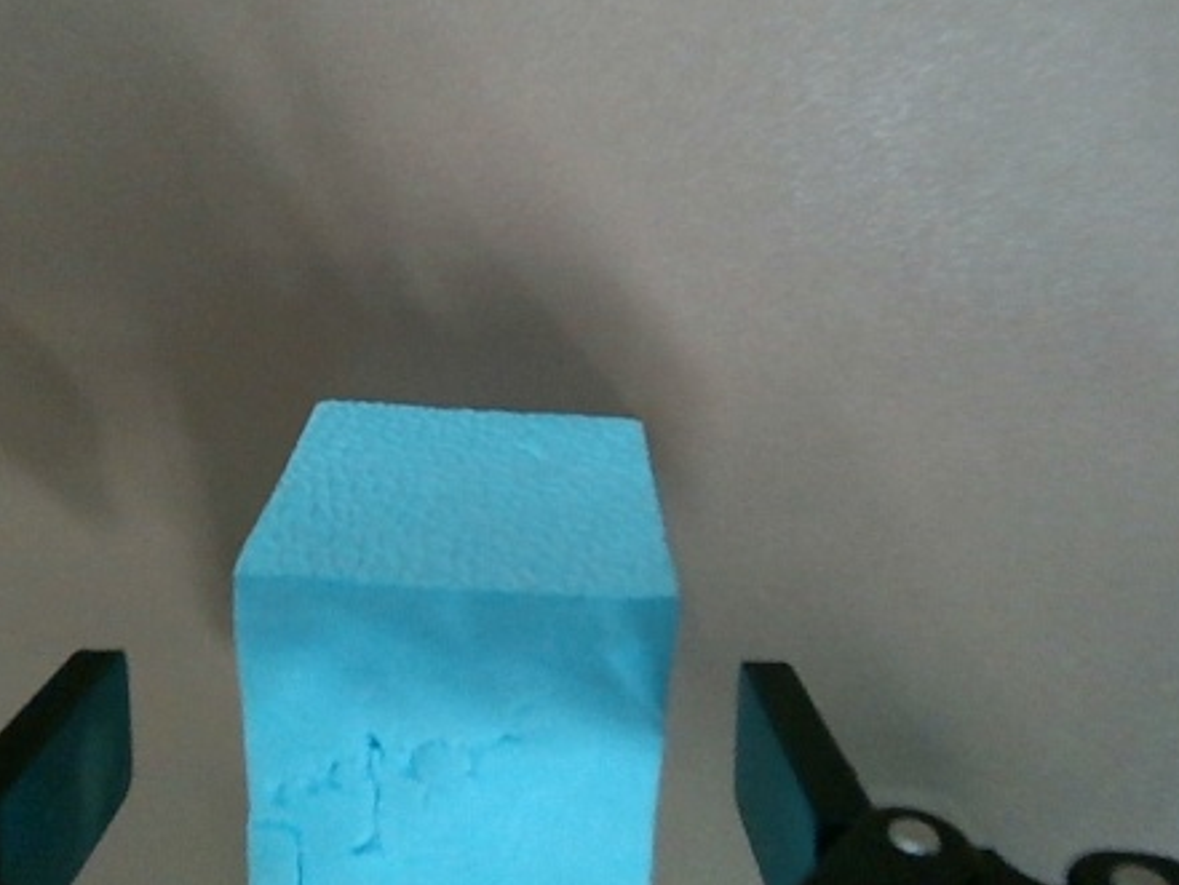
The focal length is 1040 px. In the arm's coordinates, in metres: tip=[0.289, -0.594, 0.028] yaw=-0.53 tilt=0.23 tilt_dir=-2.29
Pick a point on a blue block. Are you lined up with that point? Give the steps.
Blue block: at (458, 672)
Spot straight below the gripper: (435, 713)
Gap right in the picture ≈ 0.007 m
Gap up in the picture ≈ 0.028 m
Picture right, in the arm's axes = (cos(yaw), sin(yaw)) = (cos(-0.53), sin(-0.53)) = (0.863, -0.506)
Picture up, in the arm's axes = (-sin(yaw), cos(yaw)) = (0.506, 0.863)
Move = gap right × picture right + gap up × picture up = 0.007 × (0.863, -0.506) + 0.028 × (0.506, 0.863) = (0.020, 0.021) m
Target = tip + move = (0.289, -0.594) + (0.020, 0.021) = (0.309, -0.573) m
Distance to move = √(0.020² + 0.021²) = 0.029 m
Lined up (within 0.02 m)? 0.029 ≥ 0.02, so no
